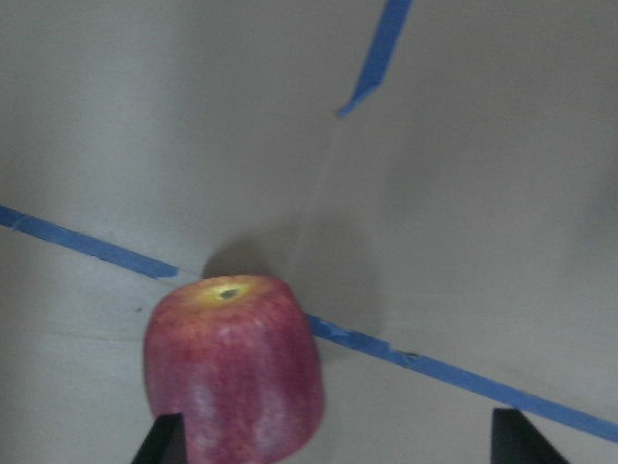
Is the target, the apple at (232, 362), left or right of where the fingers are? Left
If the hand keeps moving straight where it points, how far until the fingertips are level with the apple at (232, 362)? Around 3.2 centimetres
